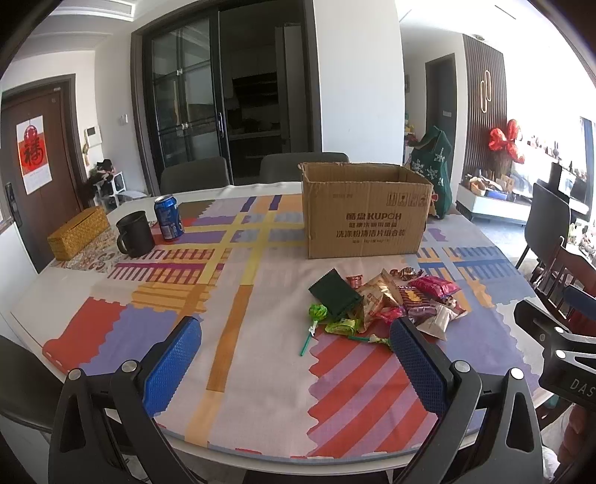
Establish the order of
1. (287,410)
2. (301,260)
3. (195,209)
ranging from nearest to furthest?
1. (287,410)
2. (301,260)
3. (195,209)

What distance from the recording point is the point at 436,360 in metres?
0.07

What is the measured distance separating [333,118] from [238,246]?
1.28 metres

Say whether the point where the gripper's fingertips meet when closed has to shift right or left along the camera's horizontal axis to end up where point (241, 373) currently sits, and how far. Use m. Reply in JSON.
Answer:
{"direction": "left", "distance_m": 0.064}

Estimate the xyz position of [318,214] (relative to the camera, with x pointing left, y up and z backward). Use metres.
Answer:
(-0.038, 0.064, -0.369)

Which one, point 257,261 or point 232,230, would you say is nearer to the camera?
point 257,261

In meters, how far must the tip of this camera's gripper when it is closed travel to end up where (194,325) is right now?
0.06

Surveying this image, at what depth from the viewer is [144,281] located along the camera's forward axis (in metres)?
0.39

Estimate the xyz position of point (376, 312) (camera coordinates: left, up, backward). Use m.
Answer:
(-0.106, -0.078, -0.279)

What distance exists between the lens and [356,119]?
4.313 feet

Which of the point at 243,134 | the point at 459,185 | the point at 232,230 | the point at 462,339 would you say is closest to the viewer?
the point at 462,339

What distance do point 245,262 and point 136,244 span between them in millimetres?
294

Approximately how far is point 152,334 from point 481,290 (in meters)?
0.56

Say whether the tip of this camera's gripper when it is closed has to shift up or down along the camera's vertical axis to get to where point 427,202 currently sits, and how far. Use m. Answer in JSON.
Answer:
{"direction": "up", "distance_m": 0.125}

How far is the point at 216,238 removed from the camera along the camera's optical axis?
0.52m

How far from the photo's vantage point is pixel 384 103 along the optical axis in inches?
48.17

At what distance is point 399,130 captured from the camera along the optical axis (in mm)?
1315

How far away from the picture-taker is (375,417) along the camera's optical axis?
181 mm

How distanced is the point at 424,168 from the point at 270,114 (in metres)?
3.31

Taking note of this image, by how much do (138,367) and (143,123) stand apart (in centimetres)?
218.5

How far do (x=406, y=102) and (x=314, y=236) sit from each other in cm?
436.5

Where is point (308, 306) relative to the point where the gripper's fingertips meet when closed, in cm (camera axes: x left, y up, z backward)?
(-1.9, -4.3, -19.8)

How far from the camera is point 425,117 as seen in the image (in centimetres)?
268.3

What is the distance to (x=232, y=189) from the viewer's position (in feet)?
2.81

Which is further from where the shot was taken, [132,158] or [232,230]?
[132,158]

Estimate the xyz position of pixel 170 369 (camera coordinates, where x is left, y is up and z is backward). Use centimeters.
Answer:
(4.9, -4.6, -7.2)

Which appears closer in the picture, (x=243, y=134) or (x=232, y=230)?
(x=232, y=230)
